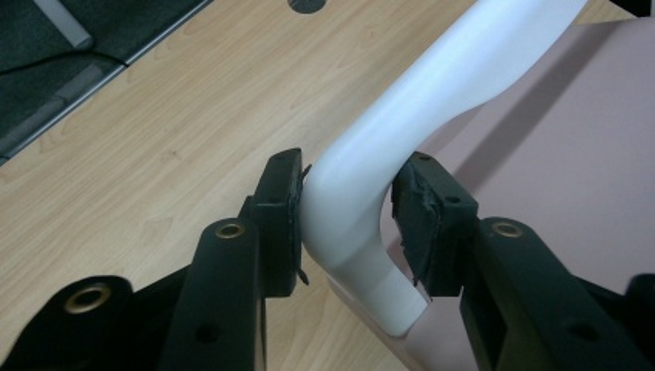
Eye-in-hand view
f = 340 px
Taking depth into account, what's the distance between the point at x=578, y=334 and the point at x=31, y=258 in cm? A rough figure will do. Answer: 45
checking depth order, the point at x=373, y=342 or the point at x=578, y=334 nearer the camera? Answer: point at x=578, y=334
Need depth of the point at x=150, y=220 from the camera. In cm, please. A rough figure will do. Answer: 35
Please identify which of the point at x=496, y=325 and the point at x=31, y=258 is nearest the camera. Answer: point at x=496, y=325
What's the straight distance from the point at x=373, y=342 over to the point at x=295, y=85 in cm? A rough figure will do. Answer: 28
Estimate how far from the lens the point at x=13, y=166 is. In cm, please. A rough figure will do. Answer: 37
